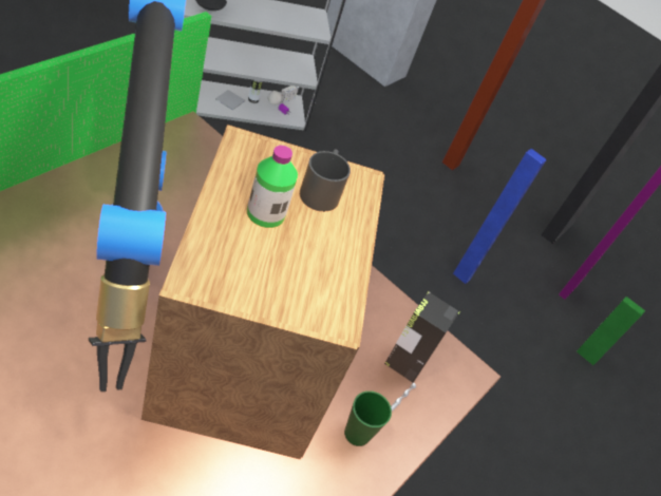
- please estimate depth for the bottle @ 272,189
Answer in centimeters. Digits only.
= 116
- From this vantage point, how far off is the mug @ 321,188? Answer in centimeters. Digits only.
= 124
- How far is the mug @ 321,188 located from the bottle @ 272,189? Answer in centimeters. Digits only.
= 11
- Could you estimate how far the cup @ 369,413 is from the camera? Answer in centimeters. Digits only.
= 144
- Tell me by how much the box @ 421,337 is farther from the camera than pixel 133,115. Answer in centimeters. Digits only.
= 30
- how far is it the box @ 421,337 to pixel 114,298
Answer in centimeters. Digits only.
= 63
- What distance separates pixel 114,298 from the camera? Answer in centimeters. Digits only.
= 111
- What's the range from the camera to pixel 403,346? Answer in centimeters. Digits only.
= 152
